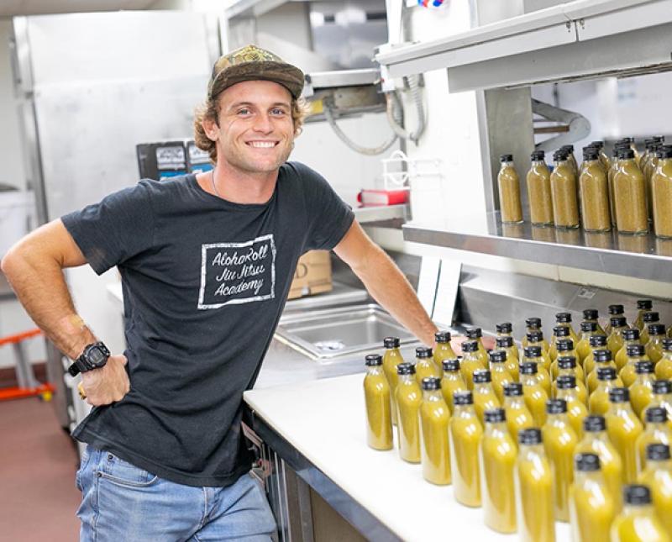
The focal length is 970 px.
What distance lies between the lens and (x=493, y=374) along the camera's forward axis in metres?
2.14

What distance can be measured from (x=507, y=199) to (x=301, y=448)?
0.88 metres

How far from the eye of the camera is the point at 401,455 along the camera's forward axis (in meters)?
2.21

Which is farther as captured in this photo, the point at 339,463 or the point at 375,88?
the point at 375,88

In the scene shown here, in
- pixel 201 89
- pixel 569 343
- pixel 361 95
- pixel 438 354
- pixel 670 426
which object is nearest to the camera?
pixel 670 426

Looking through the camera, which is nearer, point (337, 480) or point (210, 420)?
point (337, 480)

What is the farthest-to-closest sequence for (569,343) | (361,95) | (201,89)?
1. (201,89)
2. (361,95)
3. (569,343)

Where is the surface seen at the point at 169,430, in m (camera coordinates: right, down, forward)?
(-0.46, 0.44, 2.64)

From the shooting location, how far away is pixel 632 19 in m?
1.72

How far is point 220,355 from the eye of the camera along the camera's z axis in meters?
2.66

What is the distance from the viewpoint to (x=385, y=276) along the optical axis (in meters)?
3.04

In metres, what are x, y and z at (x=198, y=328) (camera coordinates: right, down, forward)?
(-0.38, 0.16, 2.64)

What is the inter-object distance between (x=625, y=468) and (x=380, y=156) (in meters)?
3.50

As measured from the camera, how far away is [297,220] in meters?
2.82

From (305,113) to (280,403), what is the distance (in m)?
0.91

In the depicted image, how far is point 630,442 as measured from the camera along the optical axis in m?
1.70

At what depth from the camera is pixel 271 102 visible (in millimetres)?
2699

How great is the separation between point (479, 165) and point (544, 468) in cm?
205

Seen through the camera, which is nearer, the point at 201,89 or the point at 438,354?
the point at 438,354

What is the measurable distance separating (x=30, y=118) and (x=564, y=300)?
135 inches

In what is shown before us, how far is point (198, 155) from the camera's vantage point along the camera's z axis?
4.93 m

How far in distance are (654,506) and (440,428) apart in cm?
59

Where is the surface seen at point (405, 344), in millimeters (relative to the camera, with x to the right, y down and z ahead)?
(252, 266, 3516)
